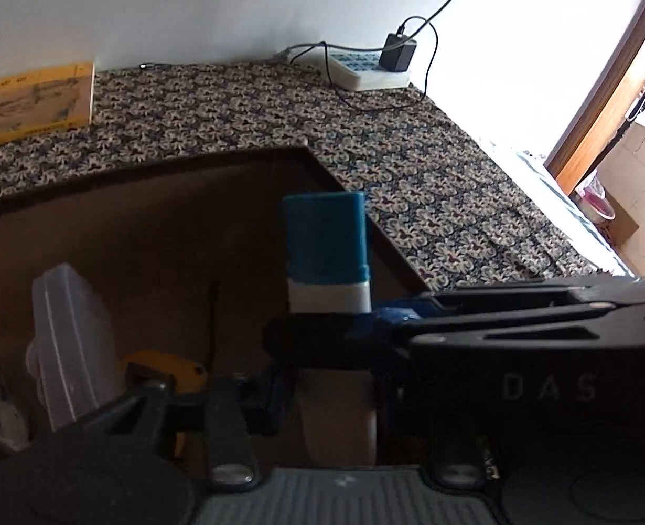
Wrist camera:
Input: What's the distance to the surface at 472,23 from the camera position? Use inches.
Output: 27.7 inches
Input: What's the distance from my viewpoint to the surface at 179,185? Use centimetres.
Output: 20.9 centimetres
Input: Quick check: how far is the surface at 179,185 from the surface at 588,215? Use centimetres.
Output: 208.4 centimetres
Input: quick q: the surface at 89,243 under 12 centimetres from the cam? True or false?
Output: False
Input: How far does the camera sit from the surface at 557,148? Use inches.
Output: 51.5 inches
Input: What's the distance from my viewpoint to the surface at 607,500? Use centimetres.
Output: 4.2 centimetres
